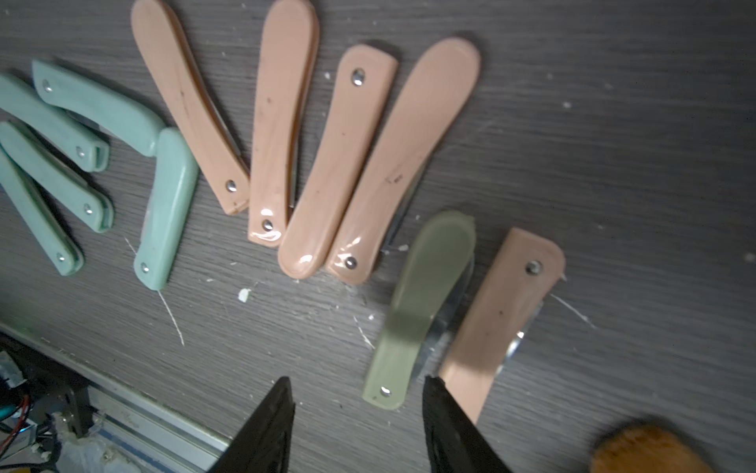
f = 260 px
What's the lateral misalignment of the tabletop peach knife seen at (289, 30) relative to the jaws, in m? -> I need to move sideways to line up with the tabletop peach knife seen at (289, 30), and the move is 0.031 m left.
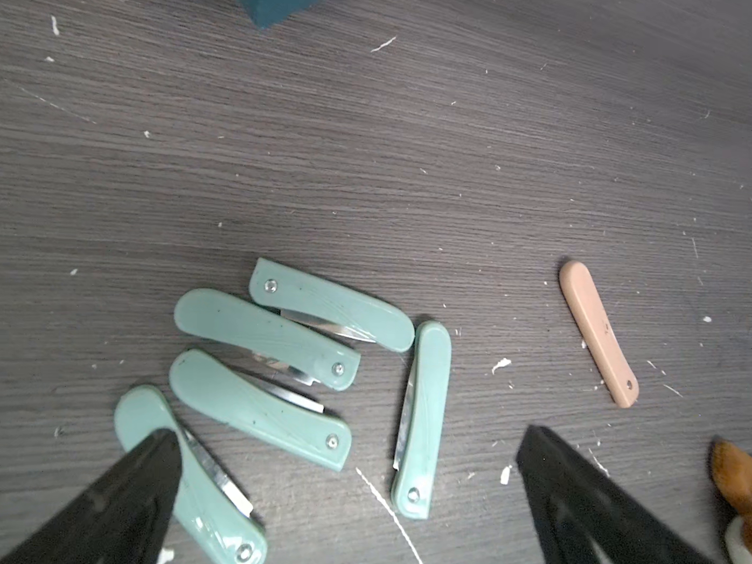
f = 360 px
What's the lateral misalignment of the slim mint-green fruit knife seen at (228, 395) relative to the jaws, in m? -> I need to move sideways to line up with the slim mint-green fruit knife seen at (228, 395), and the move is 0.055 m left.
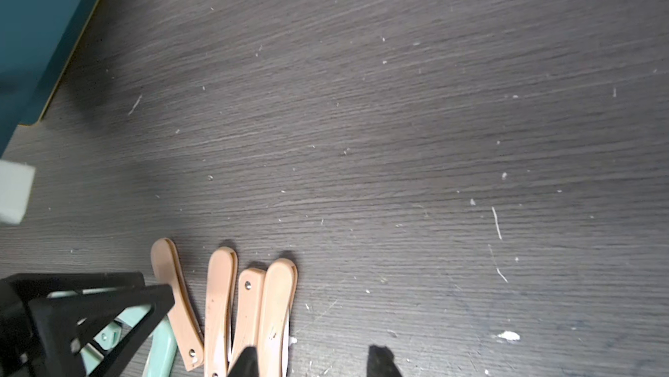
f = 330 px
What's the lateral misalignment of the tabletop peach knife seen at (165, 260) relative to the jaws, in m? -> I need to move sideways to line up with the tabletop peach knife seen at (165, 260), and the move is 0.136 m left.
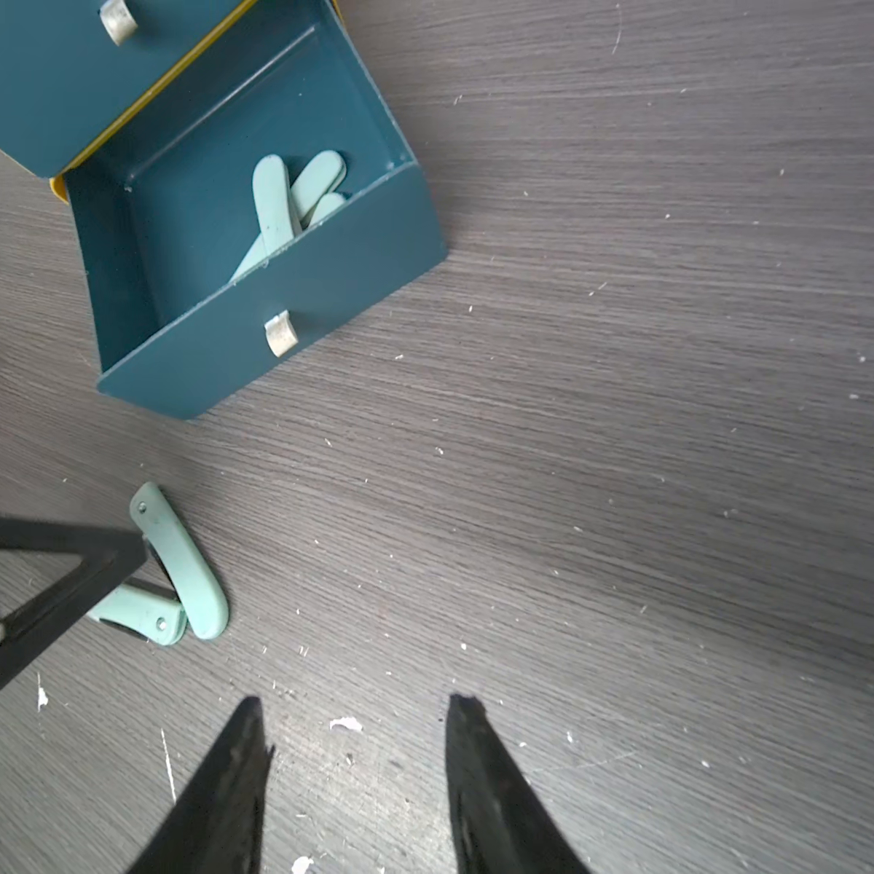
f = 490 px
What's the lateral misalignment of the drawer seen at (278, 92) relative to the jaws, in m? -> I need to move sideways to line up with the drawer seen at (278, 92), and the move is 0.064 m left.
